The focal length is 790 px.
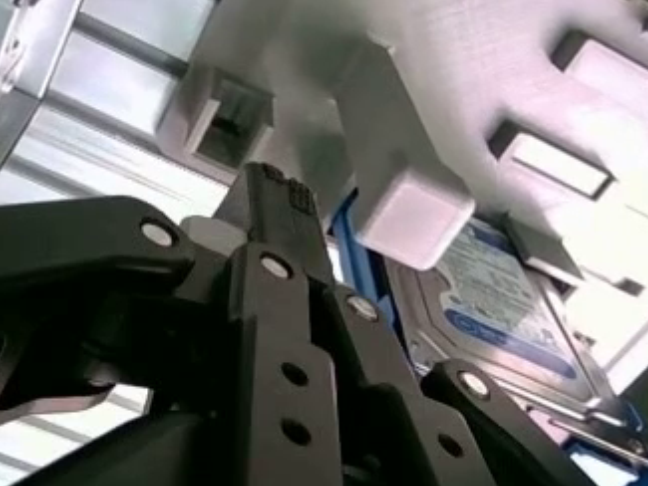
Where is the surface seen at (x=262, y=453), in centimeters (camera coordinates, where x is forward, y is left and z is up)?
(7.8, 0.6, -2.1)

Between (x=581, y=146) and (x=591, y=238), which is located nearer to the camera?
(x=581, y=146)

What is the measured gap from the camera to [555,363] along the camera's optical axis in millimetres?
308

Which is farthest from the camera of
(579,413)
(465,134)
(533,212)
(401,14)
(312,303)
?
(533,212)

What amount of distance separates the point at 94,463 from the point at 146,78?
30.5 centimetres

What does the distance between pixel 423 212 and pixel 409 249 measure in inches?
0.53

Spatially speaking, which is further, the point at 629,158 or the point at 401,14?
the point at 629,158

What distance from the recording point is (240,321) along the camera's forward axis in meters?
0.102

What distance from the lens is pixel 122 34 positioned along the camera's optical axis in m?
0.347

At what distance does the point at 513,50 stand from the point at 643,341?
0.195 meters

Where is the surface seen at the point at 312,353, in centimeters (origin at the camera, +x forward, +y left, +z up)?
(10.1, 0.2, -1.4)

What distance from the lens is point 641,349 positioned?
464mm

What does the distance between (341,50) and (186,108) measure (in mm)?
75

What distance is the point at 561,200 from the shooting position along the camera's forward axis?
402 millimetres

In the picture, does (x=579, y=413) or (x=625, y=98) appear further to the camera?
(x=625, y=98)

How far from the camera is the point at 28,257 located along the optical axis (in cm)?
9.4

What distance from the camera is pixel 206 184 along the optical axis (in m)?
0.388

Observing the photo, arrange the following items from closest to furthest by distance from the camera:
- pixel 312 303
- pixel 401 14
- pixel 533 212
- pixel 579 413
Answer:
pixel 312 303 < pixel 579 413 < pixel 401 14 < pixel 533 212

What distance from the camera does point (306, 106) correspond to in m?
0.367

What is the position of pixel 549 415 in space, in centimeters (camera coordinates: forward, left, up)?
(27.4, -7.4, -5.8)

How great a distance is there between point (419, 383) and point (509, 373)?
0.164 metres

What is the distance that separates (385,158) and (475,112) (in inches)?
5.28

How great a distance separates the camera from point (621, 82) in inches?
14.35
